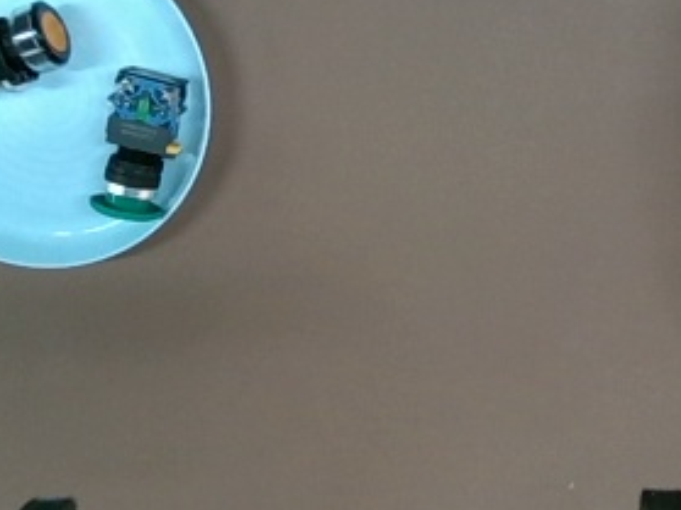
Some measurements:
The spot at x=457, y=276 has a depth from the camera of 21.5 inches.
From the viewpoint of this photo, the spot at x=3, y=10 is 20.5 inches away.
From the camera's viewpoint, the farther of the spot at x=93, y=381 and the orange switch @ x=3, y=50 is the spot at x=93, y=381.
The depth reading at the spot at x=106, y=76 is 20.7 inches.
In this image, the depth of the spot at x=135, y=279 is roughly 22.1 inches.
